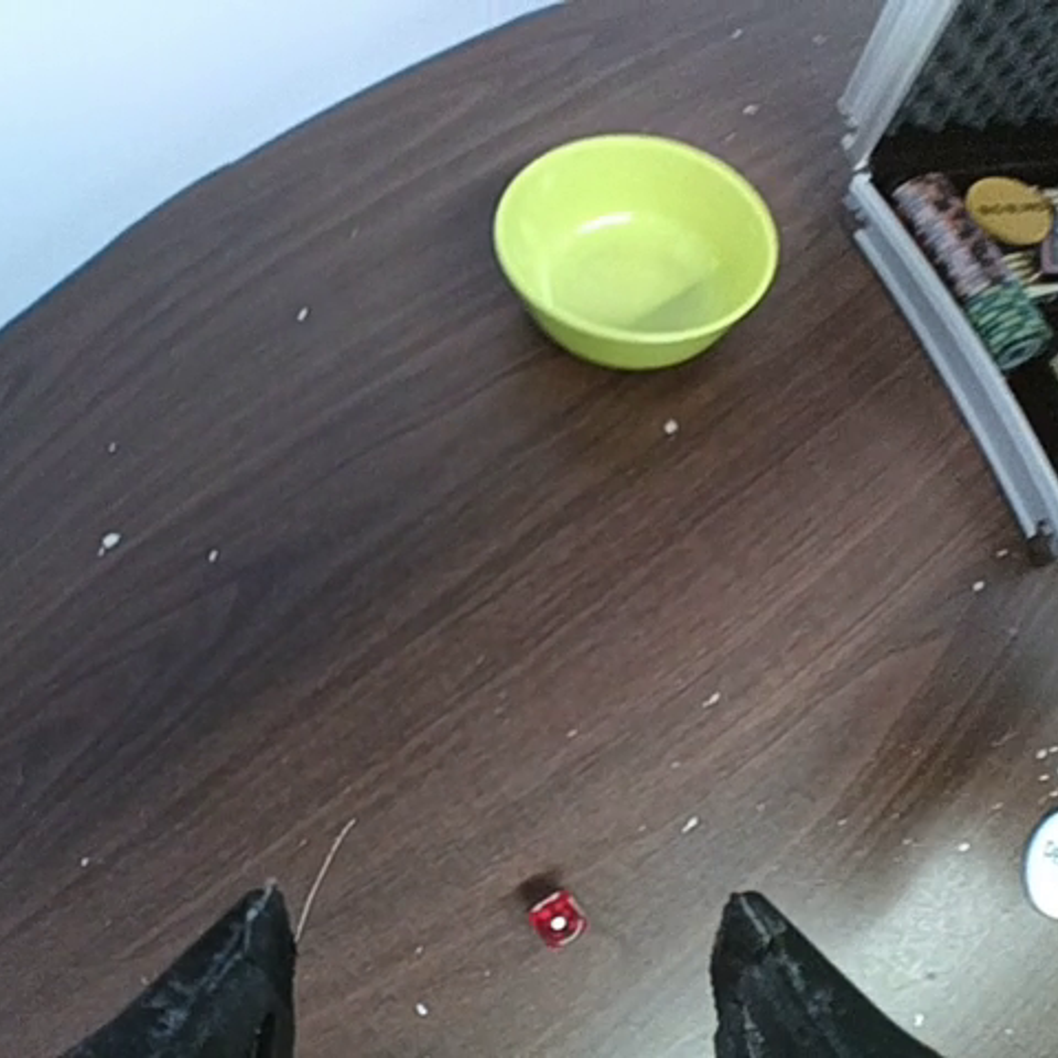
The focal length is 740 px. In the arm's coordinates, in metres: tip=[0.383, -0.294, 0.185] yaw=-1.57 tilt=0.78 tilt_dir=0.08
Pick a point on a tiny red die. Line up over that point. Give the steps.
Tiny red die: pixel (556, 915)
Where the gripper would land: (536, 861)
Gap right in the picture: about 0.007 m
Gap up in the picture: about -0.020 m
Picture right, in the arm's axes = (cos(yaw), sin(yaw)) = (cos(-1.57), sin(-1.57)) = (0.001, -1.000)
Picture up, in the arm's axes = (-sin(yaw), cos(yaw)) = (1.000, 0.001)
Move = gap right * picture right + gap up * picture up = 0.007 * (0.001, -1.000) + (-0.020) * (1.000, 0.001) = (-0.020, -0.007) m
Goal = tip + move = (0.383, -0.294) + (-0.020, -0.007) = (0.363, -0.301) m
Distance to move = sqrt((-0.020)^2 + (-0.007)^2) = 0.021 m
Lined up to begin with (within 0.02 m)? 0.021 >= 0.02, so no
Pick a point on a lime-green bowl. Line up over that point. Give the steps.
Lime-green bowl: pixel (635, 243)
Where the gripper would land: (536, 861)
Gap right in the picture: about 0.050 m
Gap up in the picture: about 0.261 m
Picture right, in the arm's axes = (cos(yaw), sin(yaw)) = (cos(-1.57), sin(-1.57)) = (0.001, -1.000)
Picture up, in the arm's axes = (-sin(yaw), cos(yaw)) = (1.000, 0.001)
Move = gap right * picture right + gap up * picture up = 0.050 * (0.001, -1.000) + 0.261 * (1.000, 0.001) = (0.261, -0.050) m
Goal = tip + move = (0.383, -0.294) + (0.261, -0.050) = (0.644, -0.344) m
Distance to move = sqrt(0.261^2 + (-0.050)^2) = 0.266 m
Lined up to begin with (within 0.02 m)? 0.266 >= 0.02, so no
